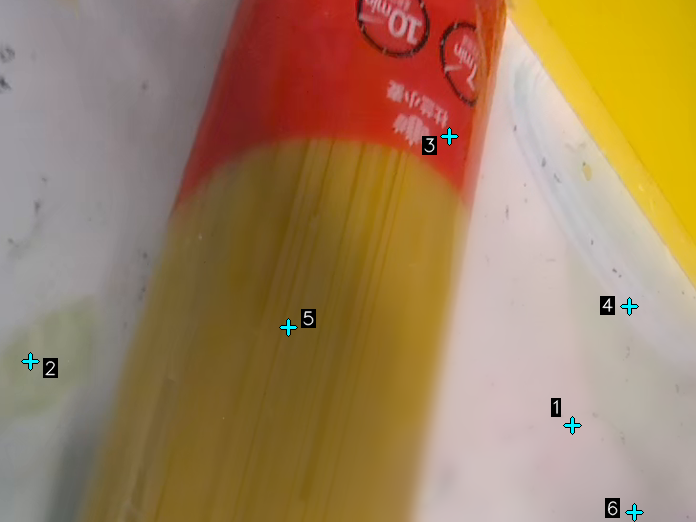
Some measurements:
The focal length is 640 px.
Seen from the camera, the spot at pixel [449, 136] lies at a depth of 7 inches.
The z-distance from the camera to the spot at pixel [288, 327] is 6 inches.
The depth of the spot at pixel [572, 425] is 10 inches.
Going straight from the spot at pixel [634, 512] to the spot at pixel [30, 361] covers 9 inches.
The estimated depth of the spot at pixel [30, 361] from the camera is 6 inches.
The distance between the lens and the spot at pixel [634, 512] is 10 inches.
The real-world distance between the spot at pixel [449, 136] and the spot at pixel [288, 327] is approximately 3 inches.
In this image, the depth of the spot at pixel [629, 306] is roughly 11 inches.
